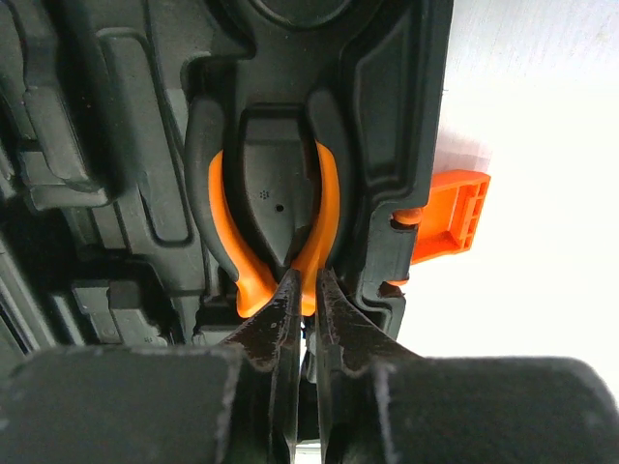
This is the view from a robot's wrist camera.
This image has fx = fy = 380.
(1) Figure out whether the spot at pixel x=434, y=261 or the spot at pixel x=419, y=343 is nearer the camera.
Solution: The spot at pixel x=434, y=261
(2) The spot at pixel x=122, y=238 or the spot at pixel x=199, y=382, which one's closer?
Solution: The spot at pixel x=199, y=382
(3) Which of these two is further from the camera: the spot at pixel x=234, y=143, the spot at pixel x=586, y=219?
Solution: The spot at pixel x=586, y=219
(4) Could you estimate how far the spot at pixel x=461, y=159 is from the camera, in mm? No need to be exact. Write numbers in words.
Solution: One hundred fifty-four millimetres
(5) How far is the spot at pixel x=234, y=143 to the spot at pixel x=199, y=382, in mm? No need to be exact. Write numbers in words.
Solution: One hundred seven millimetres
